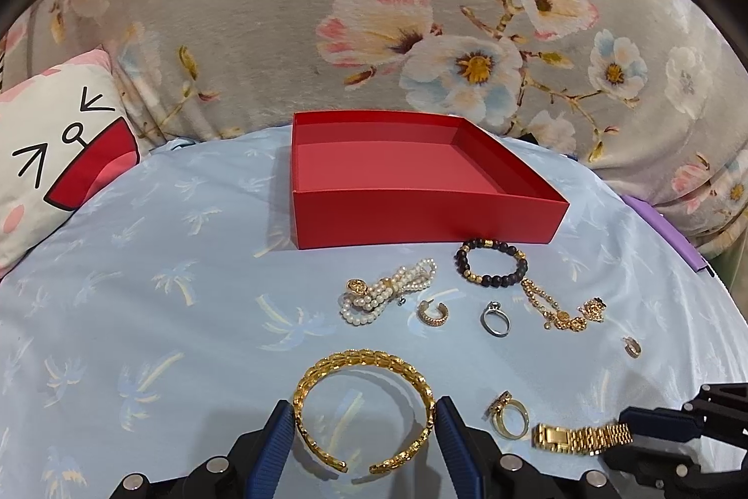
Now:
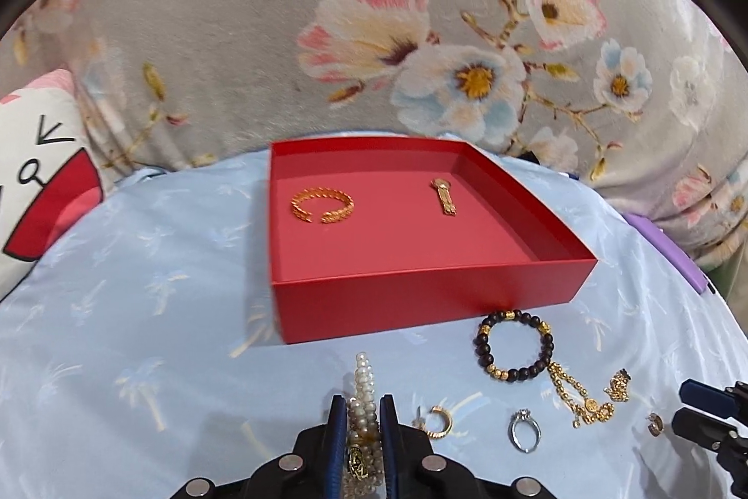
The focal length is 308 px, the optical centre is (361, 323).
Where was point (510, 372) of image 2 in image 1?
[484, 277]
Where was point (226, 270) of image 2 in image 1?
[253, 205]
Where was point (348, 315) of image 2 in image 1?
[349, 224]
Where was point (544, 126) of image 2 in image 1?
[542, 109]
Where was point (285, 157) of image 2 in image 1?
[305, 125]
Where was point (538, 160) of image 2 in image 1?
[537, 141]
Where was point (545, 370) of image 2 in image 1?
[518, 283]
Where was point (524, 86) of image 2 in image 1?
[521, 73]
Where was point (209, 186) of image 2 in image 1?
[238, 150]
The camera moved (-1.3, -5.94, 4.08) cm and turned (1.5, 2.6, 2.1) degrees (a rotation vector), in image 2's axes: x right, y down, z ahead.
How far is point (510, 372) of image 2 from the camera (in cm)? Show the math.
Same point in image 1: (484, 277)
Lens distortion: too large to triangulate
Depth ≈ 16.7 cm
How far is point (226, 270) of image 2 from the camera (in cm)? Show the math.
Same point in image 1: (253, 205)
Lens distortion: too large to triangulate
Depth ≈ 22.3 cm
